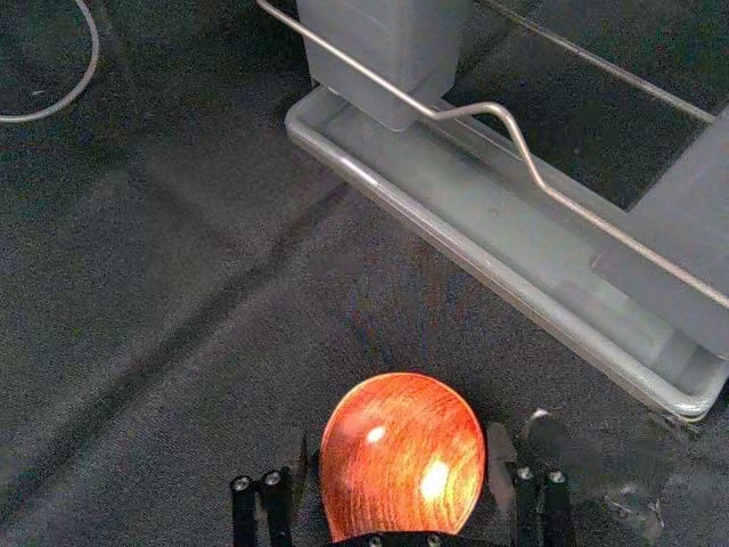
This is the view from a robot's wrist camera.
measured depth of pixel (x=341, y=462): 173 mm
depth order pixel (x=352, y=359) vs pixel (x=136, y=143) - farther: pixel (x=136, y=143)
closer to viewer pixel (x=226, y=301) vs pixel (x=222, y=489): pixel (x=222, y=489)
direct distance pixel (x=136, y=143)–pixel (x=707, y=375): 302 mm
